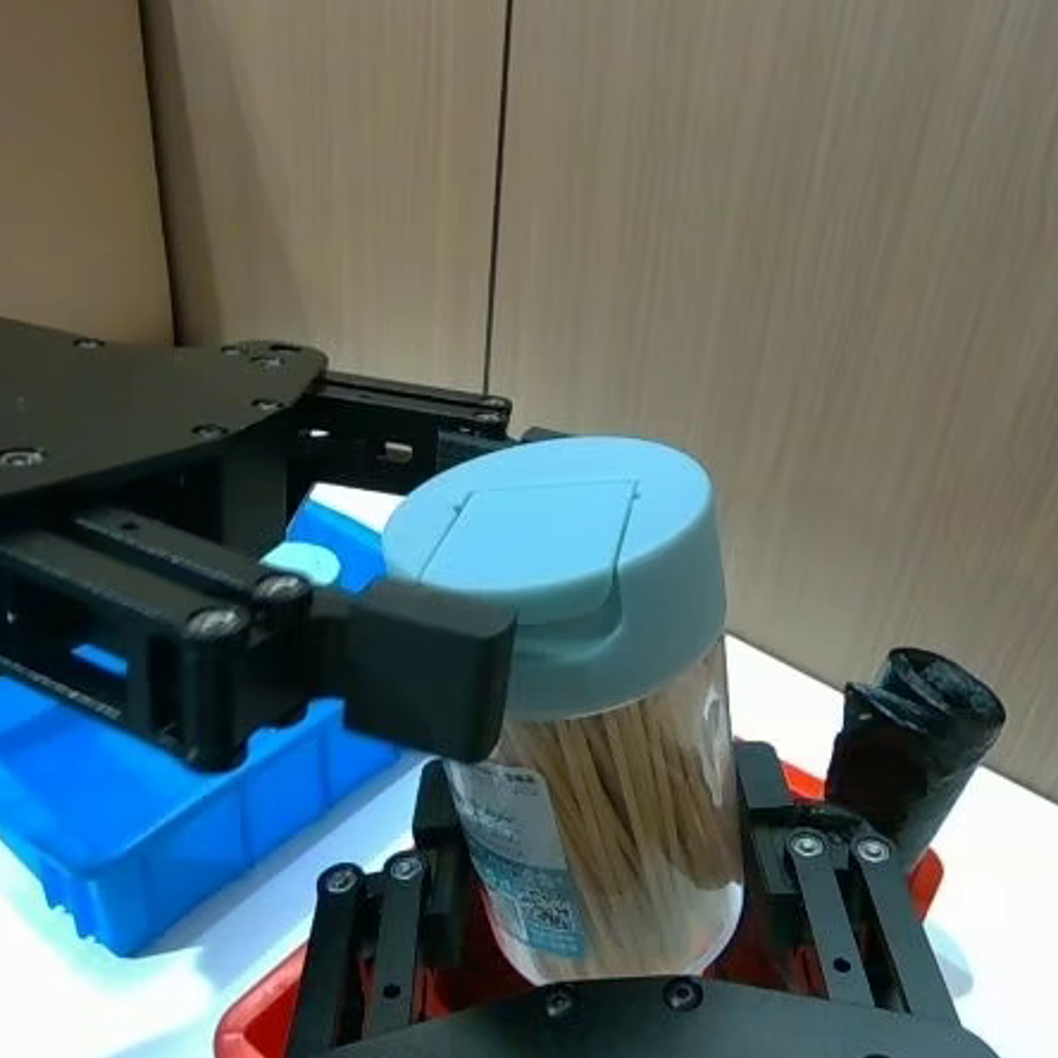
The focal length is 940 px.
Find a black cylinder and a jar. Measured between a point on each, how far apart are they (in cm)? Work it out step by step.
Black cylinder: pixel (920, 727), depth ≈ 33.8 cm
Jar: pixel (596, 813), depth ≈ 12.3 cm
Difference in the image plane ≈ 12.8 cm
Depth difference = 33.8 - 12.3 = 21.5 cm
Total distance = sqrt(difference in the image plane^2 + depth difference^2) = sqrt(12.8^2 + 21.5^2) = 25.0 cm
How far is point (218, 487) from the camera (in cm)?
14.0
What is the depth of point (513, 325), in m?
0.671
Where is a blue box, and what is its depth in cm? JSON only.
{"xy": [125, 835], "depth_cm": 36.0}
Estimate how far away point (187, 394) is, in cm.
15.1
